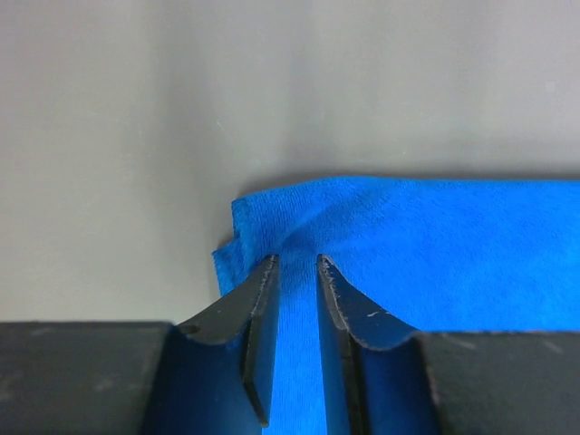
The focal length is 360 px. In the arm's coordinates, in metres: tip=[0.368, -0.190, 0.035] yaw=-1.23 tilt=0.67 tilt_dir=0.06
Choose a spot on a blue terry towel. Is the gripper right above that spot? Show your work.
Blue terry towel: at (469, 256)
Spot straight below the gripper: (293, 258)
Offset right in the picture ≈ 0.086 m
Offset up in the picture ≈ -0.005 m
Picture right, in the arm's axes = (cos(yaw), sin(yaw)) = (cos(-1.23), sin(-1.23)) = (0.334, -0.942)
Picture up, in the arm's axes = (-sin(yaw), cos(yaw)) = (0.942, 0.334)
Move = offset right * picture right + offset up * picture up = 0.086 * (0.334, -0.942) + (-0.005) * (0.942, 0.334) = (0.024, -0.083) m
New position = tip + move = (0.368, -0.190) + (0.024, -0.083) = (0.392, -0.273) m
Distance to move = sqrt(0.024^2 + (-0.083)^2) = 0.086 m
Lined up (within 0.02 m)? 0.086 >= 0.02, so no
